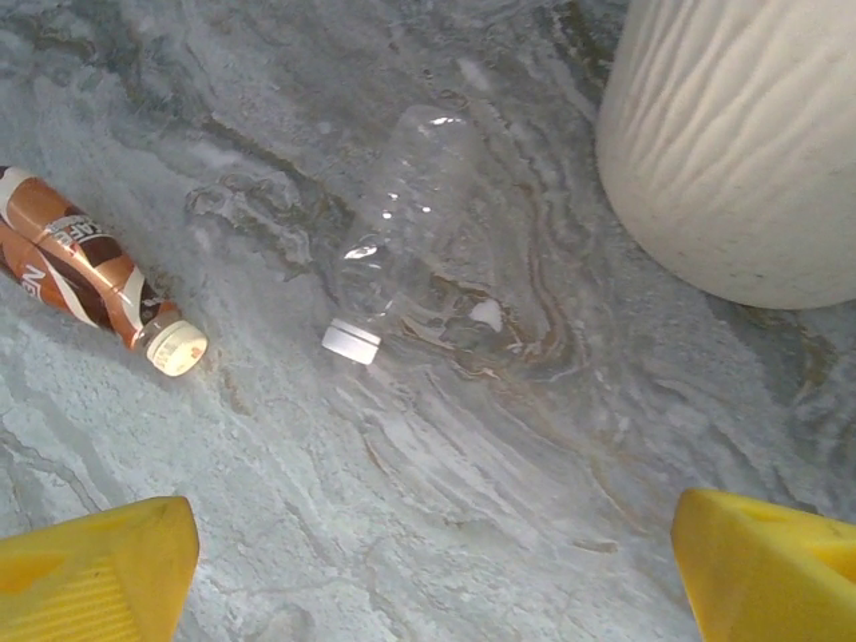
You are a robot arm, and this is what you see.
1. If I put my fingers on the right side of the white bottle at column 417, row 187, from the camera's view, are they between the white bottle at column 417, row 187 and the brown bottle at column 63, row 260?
No.
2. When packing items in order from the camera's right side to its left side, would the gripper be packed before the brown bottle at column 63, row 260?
Yes.
